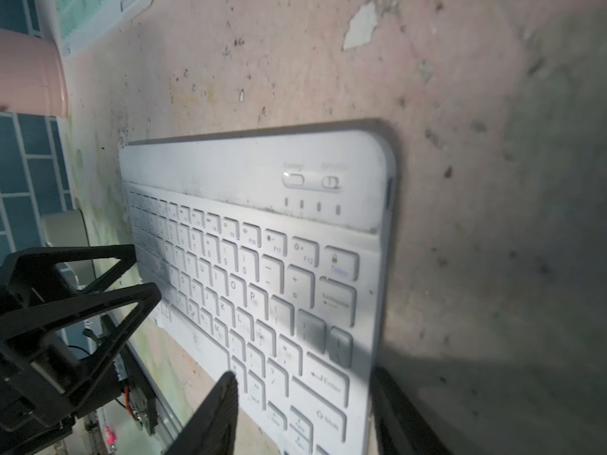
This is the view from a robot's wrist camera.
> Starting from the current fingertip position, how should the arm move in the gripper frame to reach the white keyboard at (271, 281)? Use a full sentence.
The fingertips will meet the white keyboard at (271, 281) after a gripper-frame move of 1.2 cm to the left, 1.5 cm up and 3.6 cm forward.
